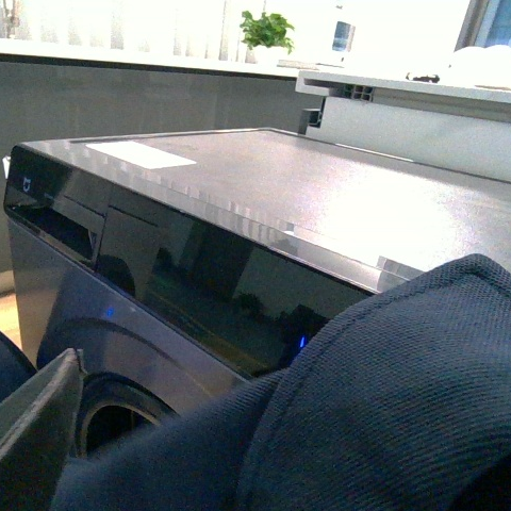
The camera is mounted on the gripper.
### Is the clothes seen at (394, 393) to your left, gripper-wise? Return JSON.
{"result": false}

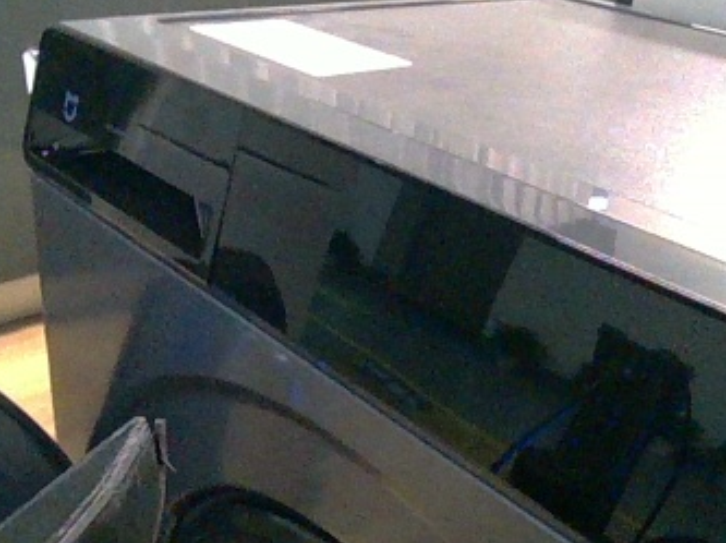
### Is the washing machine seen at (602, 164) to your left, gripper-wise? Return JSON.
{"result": false}

